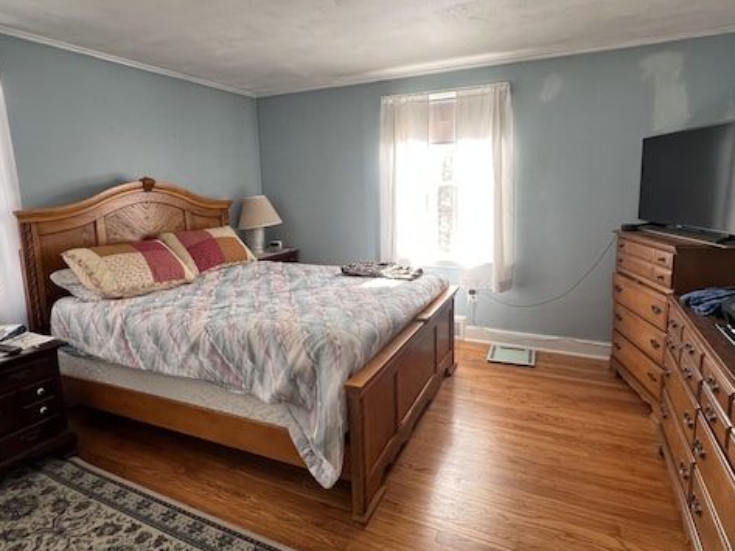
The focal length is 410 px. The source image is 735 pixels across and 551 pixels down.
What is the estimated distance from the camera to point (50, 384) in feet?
7.59

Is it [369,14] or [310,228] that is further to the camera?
[310,228]

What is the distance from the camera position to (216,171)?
4.11 metres

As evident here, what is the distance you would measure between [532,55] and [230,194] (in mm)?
3149

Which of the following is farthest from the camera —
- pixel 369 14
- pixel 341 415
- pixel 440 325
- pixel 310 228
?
pixel 310 228

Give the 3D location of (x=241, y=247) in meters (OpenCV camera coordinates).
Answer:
(-1.13, -0.27, 3.74)

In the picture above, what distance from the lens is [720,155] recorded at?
210 cm

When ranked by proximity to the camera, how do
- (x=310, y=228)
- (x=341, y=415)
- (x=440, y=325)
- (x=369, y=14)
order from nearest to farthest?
(x=341, y=415), (x=369, y=14), (x=440, y=325), (x=310, y=228)

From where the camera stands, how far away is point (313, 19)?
243 cm

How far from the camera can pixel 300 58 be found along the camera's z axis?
10.4 feet

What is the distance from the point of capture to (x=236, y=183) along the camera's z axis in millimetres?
4339

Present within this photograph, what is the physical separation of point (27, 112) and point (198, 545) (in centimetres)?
283

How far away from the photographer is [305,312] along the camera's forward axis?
7.20 ft

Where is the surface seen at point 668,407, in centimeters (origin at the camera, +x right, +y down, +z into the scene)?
(150, 65, 199)

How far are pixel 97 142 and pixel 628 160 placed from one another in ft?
13.4

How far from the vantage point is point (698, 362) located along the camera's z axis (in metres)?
1.52

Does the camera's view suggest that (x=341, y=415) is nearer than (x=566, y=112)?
Yes

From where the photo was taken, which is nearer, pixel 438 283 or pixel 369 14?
pixel 369 14

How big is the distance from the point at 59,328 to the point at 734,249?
3.88 metres

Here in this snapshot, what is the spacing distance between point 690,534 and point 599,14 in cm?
274

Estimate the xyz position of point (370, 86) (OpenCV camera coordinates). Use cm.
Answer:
(4, -184, 378)

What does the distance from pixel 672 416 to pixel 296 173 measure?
3.78 metres

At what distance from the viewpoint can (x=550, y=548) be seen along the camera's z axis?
1.67 m
